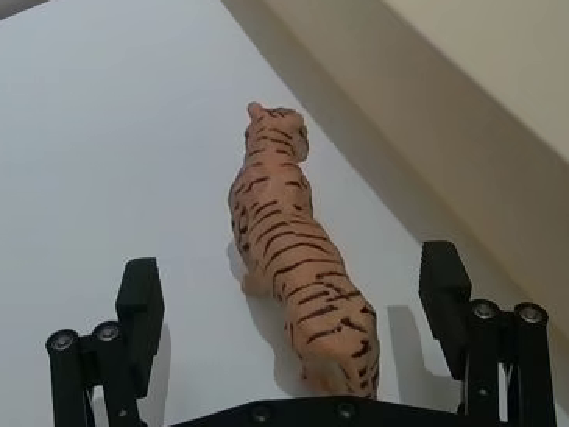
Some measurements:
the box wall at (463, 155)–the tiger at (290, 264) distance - 6.9 cm.
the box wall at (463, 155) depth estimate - 19.2 cm.
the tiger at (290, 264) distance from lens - 16.2 cm.
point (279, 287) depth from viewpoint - 16.3 cm.
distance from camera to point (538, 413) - 14.2 cm.
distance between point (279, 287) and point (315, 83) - 12.1 cm.
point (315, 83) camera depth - 25.7 cm.
